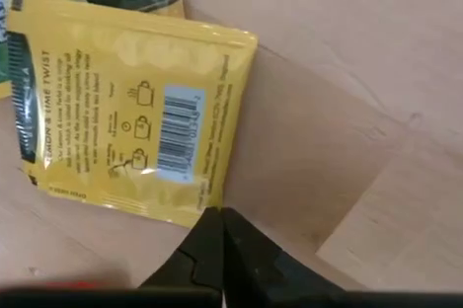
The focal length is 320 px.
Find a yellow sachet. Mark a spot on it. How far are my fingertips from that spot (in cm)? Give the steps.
Where the fingertips would meet: at (218, 230), depth ≈ 10.9 cm
Yellow sachet: at (127, 77), depth ≈ 9.7 cm
Forward = object depth - fingertip depth = 9.7 - 10.9 = -1.2 cm
Right of the fingertips ≈ -2.8 cm
Down from the fingertips ≈ -4.8 cm
Distance = √(forward² + right² + down²) = √((-1.2)² + (-2.8)² + (-4.8)²) = 5.7 cm
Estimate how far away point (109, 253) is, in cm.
12.2
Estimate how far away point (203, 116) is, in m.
0.10
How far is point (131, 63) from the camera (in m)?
0.10
